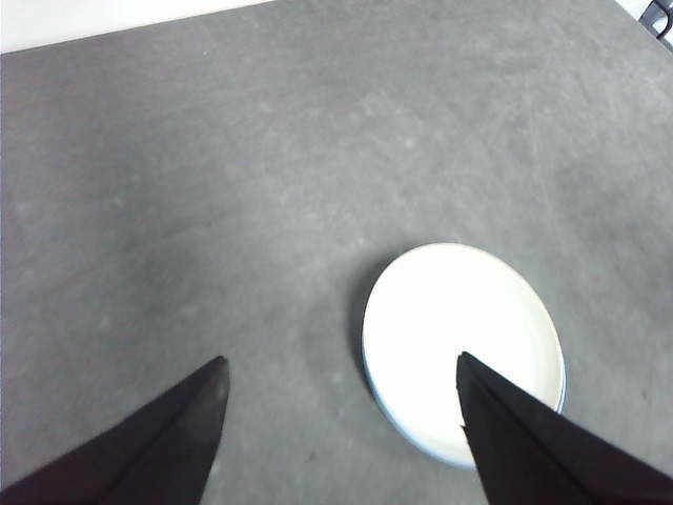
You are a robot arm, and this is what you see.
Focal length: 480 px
- Distance the end effector must still advance to draw level with the white plate located at x=463, y=341?
- 0.310 meters
- To center the gripper on the white plate located at x=463, y=341, go left or right?
- right
